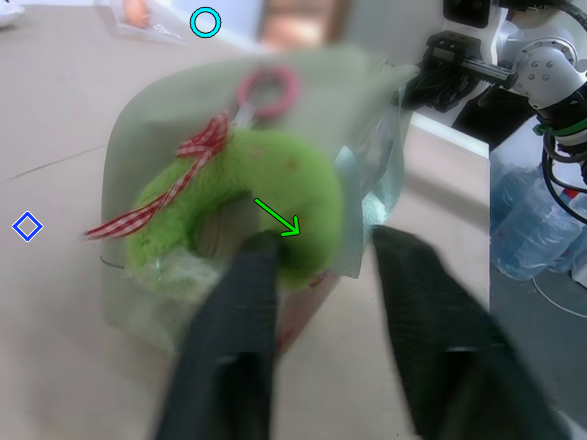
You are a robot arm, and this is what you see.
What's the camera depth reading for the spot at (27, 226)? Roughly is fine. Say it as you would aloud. Twenty-five centimetres
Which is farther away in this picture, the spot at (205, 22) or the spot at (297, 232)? The spot at (205, 22)
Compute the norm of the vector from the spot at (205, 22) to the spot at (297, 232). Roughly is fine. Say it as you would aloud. Eighty-seven centimetres
